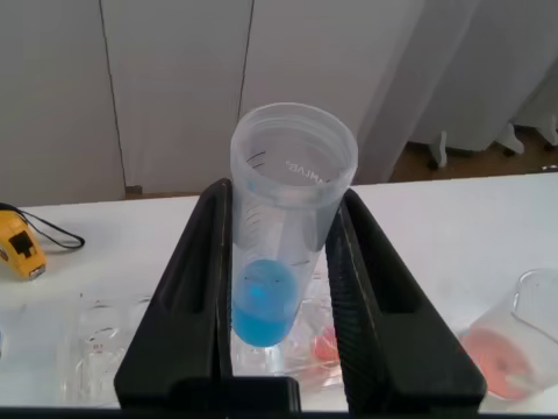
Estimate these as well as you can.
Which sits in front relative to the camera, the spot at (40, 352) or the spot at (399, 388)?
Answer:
spot at (399, 388)
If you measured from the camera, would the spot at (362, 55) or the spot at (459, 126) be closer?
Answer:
spot at (362, 55)
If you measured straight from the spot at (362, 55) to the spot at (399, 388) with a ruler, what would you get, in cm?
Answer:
99.9
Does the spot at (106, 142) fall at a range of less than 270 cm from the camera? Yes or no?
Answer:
Yes
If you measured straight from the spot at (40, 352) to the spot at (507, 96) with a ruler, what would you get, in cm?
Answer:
189.4
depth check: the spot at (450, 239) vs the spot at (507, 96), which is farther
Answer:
spot at (507, 96)
